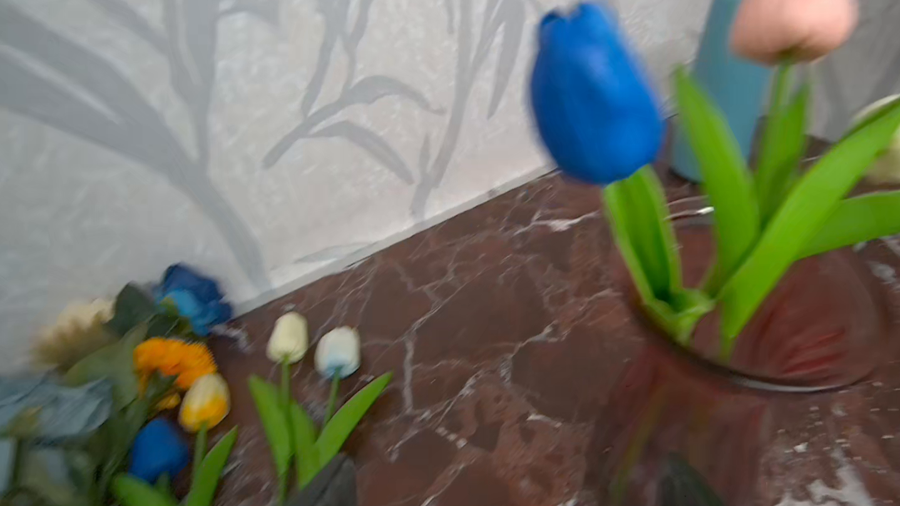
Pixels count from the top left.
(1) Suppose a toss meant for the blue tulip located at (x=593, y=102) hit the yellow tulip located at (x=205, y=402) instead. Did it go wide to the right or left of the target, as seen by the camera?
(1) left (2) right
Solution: (1)
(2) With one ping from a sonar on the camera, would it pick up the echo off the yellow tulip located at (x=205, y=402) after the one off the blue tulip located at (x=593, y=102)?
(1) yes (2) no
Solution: (1)
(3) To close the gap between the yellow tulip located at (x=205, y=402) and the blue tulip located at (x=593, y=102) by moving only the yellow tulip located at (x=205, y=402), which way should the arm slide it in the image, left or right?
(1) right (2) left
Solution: (1)
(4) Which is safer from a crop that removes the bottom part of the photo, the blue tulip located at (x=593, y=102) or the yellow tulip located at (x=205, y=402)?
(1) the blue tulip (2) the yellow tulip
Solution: (1)
